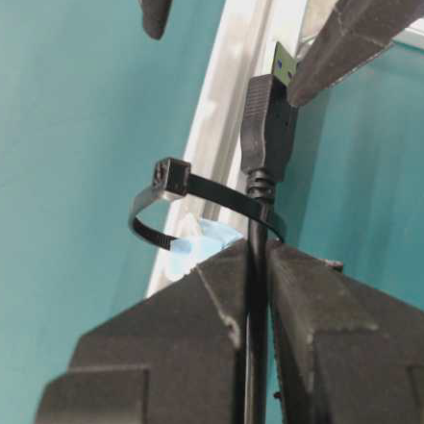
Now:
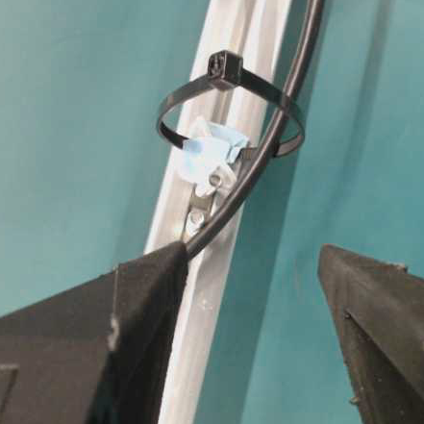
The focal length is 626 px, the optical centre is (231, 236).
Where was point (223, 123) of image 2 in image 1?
[215, 219]
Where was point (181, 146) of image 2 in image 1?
[168, 247]
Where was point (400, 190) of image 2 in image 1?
[406, 284]
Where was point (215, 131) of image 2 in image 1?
[207, 229]
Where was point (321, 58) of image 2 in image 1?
[320, 142]
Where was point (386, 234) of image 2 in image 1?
hidden
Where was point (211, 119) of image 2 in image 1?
[201, 215]
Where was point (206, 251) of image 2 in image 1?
hidden
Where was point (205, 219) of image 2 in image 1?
hidden
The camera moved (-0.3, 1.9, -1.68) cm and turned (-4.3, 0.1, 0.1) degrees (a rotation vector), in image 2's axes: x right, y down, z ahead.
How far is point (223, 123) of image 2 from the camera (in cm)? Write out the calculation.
Match in image 1: (215, 219)
Lens distortion: small
Without the rotation = (215, 219) rotated by (4.3, -0.1, -0.1) degrees = (214, 172)
Disparity in y = 172 - 123 = 49 px
Pixels from centre = 172 - 236 = -64 px
Depth = (focal length · move down - pixels from centre · move ahead) / disparity = (626 · 1.9 - (-64) · (-1.68)) / 49 = (1189.4 - 107.52) / 49 = 1081.88 / 49 = 22.1 cm
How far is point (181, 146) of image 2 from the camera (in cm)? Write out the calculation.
Match in image 1: (168, 247)
Lens distortion: small
Without the rotation = (168, 247) rotated by (4.3, -0.1, -0.1) degrees = (167, 200)
Disparity in y = 200 - 146 = 54 px
Pixels from centre = 200 - 236 = -36 px
Depth = (focal length · move down - pixels from centre · move ahead) / disparity = (626 · 1.9 - (-36) · (-1.68)) / 54 = (1189.4 - 60.48) / 54 = 1128.92 / 54 = 20.9 cm
